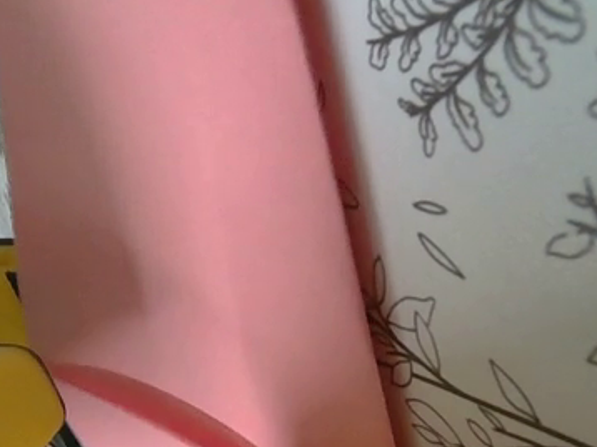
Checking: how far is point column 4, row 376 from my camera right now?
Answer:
About 9.5 cm
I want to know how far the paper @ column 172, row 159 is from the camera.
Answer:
About 8.7 cm
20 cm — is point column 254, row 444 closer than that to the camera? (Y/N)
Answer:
Y
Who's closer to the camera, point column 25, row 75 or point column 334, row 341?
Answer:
Point column 334, row 341
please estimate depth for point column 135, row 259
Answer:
About 10.7 cm
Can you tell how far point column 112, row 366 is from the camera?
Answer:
About 12.9 cm
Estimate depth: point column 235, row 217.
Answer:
About 8.0 cm
